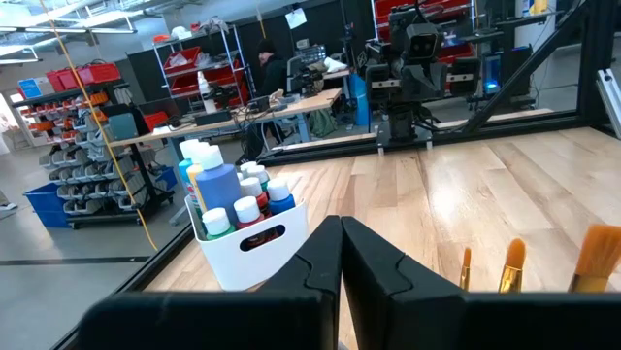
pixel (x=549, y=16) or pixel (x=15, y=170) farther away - Pixel (x=15, y=170)
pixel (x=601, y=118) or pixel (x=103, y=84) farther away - Pixel (x=103, y=84)
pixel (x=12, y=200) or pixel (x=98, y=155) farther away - Pixel (x=12, y=200)
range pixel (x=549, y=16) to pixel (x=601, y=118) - 3.66 m
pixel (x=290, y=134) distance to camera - 3.49 m
